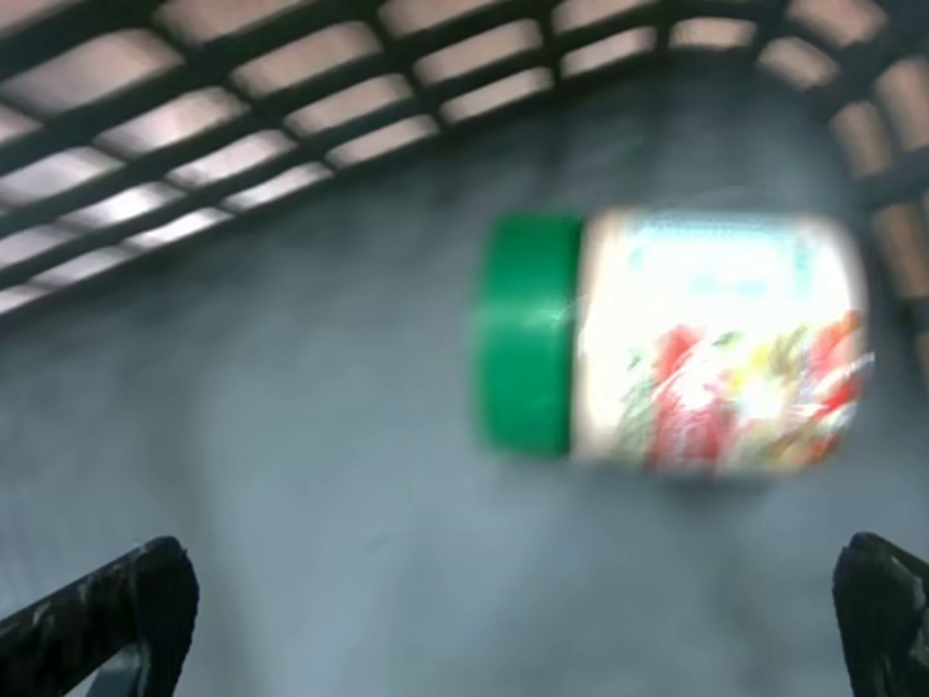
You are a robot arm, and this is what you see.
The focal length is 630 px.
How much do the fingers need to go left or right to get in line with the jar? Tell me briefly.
For the jar: 4.1 cm right.
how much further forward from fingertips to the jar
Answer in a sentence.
I'd say 7.7 cm.
